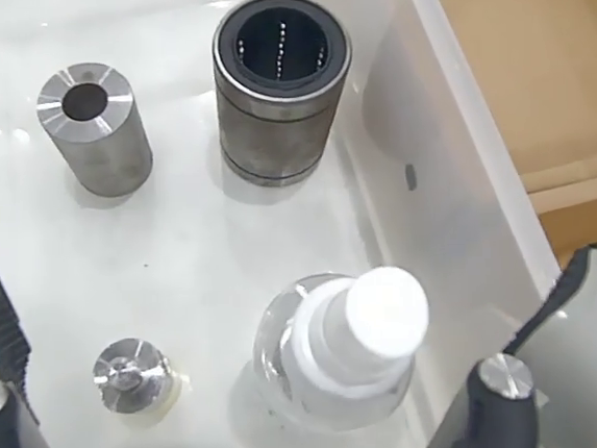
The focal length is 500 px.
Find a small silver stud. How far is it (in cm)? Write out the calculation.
Pixel: (132, 372)
Edge pixels: (104, 405), (165, 357)
Apparent size = sqrt((165 - 104)^2 + (405 - 357)^2) = 78 px
Actual size: about 2.4 cm
Depth = focal length * actual size / apparent size = 500 * 2.4 / 78 = 15.4 cm
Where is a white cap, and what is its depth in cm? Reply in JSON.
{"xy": [355, 352], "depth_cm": 8.3}
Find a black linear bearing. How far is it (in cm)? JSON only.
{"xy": [280, 88], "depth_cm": 17.6}
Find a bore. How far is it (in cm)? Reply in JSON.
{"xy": [85, 102], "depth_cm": 19.9}
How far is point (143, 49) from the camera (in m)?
0.265
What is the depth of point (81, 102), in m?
0.199
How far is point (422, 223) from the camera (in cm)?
19.0
